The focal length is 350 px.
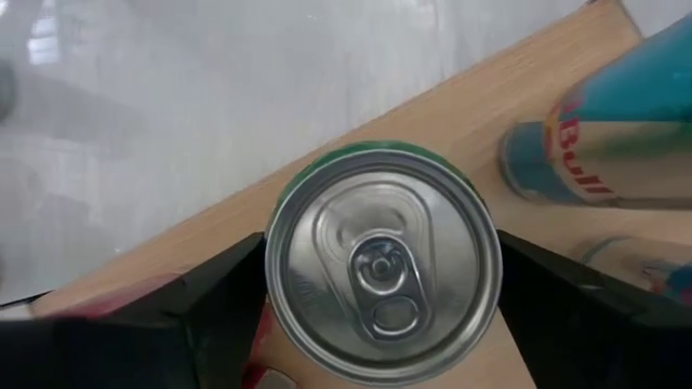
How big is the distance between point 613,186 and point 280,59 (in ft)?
0.74

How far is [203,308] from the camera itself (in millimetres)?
66

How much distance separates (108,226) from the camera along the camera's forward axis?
10.85 inches

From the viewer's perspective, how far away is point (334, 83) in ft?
0.84

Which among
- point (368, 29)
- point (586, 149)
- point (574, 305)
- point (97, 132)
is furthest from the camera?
point (97, 132)

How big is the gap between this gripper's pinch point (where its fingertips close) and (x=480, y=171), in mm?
116

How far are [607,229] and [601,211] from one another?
0.034 feet

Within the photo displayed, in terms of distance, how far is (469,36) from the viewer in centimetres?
24.5

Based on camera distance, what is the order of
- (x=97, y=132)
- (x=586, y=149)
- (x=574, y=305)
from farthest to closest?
(x=97, y=132)
(x=586, y=149)
(x=574, y=305)

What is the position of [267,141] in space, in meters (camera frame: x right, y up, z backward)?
(-0.058, 0.040, -0.261)

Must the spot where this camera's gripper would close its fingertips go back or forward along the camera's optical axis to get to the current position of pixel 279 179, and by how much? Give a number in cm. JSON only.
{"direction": "forward", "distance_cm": 10.4}

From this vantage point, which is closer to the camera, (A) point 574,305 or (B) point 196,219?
(A) point 574,305

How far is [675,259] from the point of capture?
13.4cm

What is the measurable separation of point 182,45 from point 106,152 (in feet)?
0.34

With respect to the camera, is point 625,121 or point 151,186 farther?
point 151,186

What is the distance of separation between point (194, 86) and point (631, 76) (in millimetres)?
267

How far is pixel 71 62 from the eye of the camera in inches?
11.08

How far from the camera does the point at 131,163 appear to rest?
0.27 m

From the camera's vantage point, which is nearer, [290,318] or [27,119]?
[290,318]

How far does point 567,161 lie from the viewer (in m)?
0.12

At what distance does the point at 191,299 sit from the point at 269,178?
15.3 cm

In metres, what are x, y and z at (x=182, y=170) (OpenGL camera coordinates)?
(-0.126, 0.019, -0.269)

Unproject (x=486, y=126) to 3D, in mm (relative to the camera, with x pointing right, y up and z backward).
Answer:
(79, 38, -199)

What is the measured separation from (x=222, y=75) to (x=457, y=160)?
0.19 meters

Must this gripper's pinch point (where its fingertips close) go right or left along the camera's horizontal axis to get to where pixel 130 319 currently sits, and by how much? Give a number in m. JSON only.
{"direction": "left", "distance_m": 0.047}

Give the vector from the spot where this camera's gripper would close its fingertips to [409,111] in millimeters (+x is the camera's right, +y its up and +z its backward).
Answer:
(26, 67, -95)

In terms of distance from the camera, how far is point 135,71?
0.28 meters
